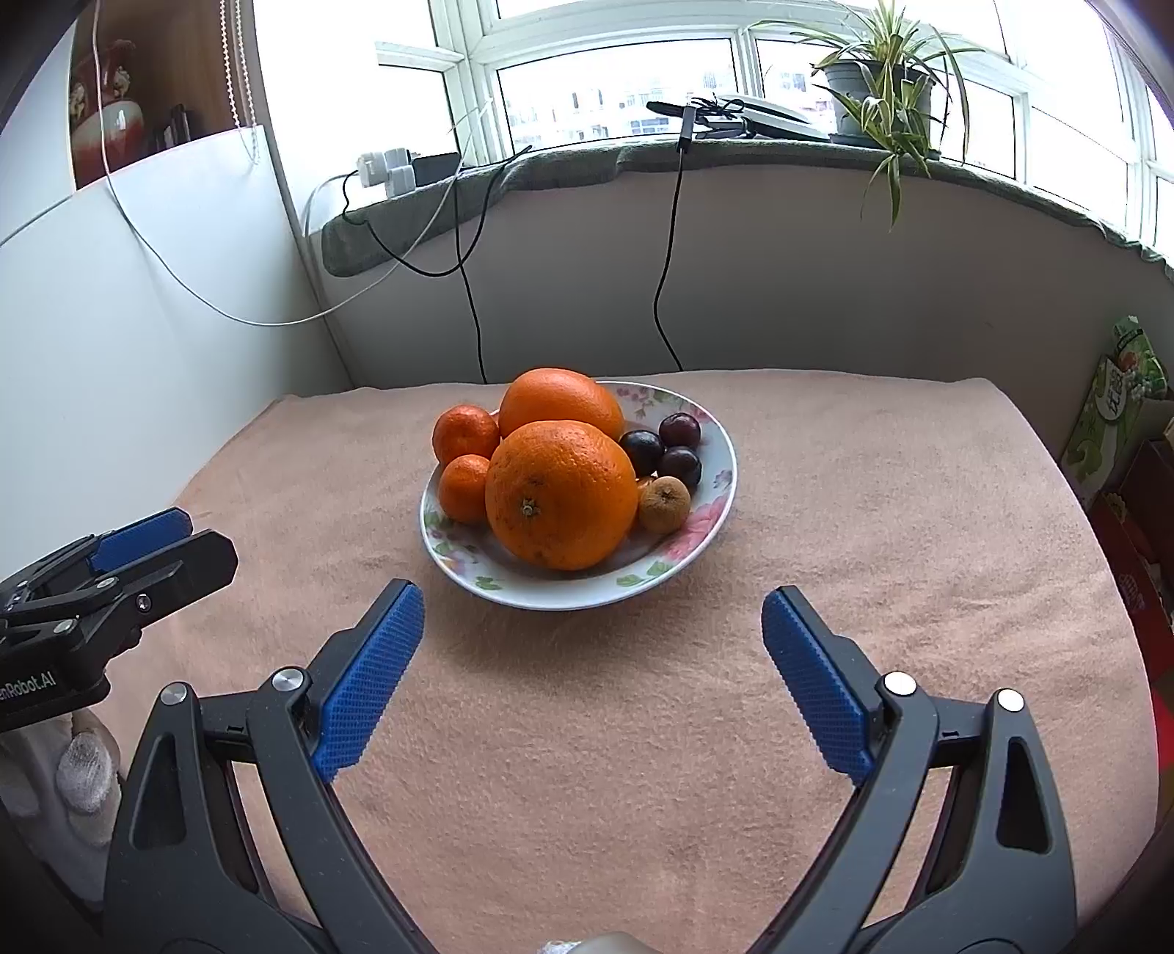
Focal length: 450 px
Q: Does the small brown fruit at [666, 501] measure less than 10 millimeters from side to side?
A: No.
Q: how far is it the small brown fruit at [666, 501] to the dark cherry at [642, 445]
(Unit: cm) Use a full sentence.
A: The real-world distance between the small brown fruit at [666, 501] and the dark cherry at [642, 445] is approximately 4.7 centimeters.
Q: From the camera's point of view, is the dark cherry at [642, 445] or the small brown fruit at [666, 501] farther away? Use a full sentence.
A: Depth comparison of the small brown fruit at [666, 501] and the dark cherry at [642, 445]: the farther is the dark cherry.
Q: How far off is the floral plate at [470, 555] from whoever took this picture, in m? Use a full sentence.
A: From where the picture was taken, the floral plate at [470, 555] is about 0.226 meters away.
